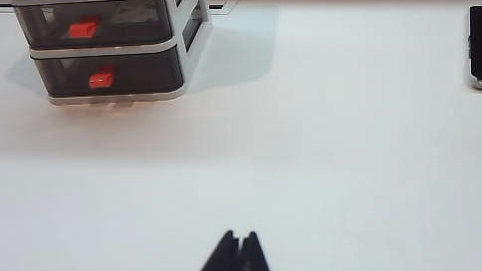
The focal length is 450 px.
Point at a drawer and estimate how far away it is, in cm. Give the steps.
Location: (126, 21)
Edges: (23, 30), (168, 17)
Size in the image = √((168 − 23)² + (30 − 17)²) = 146 px
Physical size ≈ 12.5 cm
Depth = focal length × physical size / size in the image = 450 × 12.5 / 146 = 38.5 cm
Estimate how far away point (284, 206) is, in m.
0.29
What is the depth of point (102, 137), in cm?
37.3
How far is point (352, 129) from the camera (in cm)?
35.7
